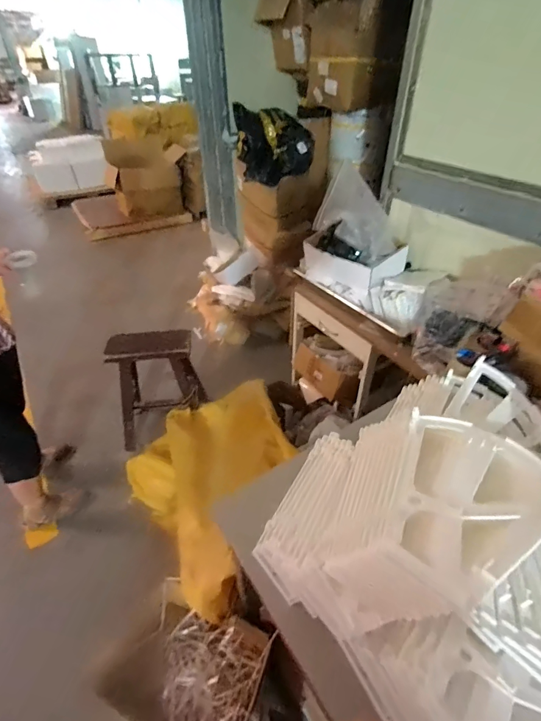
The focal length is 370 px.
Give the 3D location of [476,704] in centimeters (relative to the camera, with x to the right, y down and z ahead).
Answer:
(22.0, 36.9, 39.7)

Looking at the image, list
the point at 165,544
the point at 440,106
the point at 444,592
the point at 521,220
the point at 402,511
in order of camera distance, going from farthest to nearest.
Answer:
1. the point at 165,544
2. the point at 440,106
3. the point at 521,220
4. the point at 402,511
5. the point at 444,592

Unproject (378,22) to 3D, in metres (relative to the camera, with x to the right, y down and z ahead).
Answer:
(0.515, -1.610, 1.765)

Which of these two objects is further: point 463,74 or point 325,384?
point 325,384

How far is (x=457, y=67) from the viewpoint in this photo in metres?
1.031

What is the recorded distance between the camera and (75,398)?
1.929 meters

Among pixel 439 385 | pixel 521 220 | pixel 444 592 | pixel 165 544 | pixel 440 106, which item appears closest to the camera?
pixel 444 592

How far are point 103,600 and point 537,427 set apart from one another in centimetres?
172.1

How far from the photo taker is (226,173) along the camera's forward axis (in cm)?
243.3

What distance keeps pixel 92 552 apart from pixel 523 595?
1697 millimetres

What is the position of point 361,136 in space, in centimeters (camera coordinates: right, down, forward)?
(49.5, -122.0, 201.2)

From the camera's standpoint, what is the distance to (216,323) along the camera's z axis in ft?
7.321

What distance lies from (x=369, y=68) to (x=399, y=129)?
0.897m

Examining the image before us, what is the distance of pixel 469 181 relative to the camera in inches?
42.97

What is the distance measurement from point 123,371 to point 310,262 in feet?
2.853

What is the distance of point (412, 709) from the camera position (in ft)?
1.381

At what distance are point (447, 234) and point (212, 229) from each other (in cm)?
184.1

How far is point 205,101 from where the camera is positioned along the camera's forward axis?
217.7 centimetres

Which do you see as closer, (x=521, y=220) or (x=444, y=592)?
(x=444, y=592)

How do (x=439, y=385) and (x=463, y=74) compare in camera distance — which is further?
(x=463, y=74)

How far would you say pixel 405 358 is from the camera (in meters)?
1.100

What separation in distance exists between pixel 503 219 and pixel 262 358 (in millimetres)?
1208

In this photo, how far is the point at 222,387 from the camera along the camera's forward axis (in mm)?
2485
